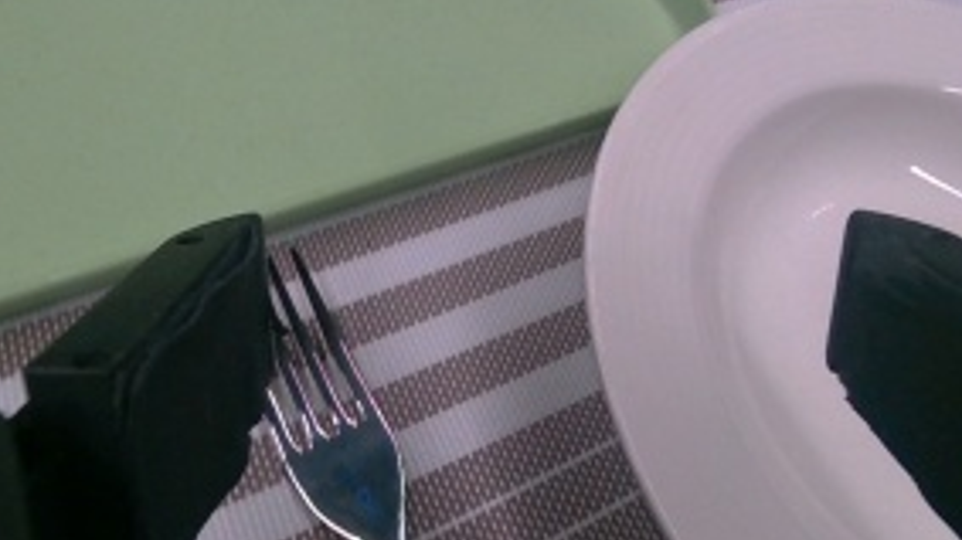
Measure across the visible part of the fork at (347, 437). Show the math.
True size: about 2.3 cm
Edges: (285, 467), (383, 420)
Apparent size = sqrt((383 - 285)^2 + (467 - 420)^2) = 109 px
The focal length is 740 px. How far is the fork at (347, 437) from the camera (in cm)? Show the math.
Distance = focal length * true size / apparent size = 740 * 2.3 / 109 = 15.6 cm
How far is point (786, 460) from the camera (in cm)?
16.7
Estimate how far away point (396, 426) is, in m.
0.170
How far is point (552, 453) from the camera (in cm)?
17.2
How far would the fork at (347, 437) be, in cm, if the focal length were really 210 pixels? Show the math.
Distance = focal length * true size / apparent size = 210 * 2.3 / 109 = 4.4 cm
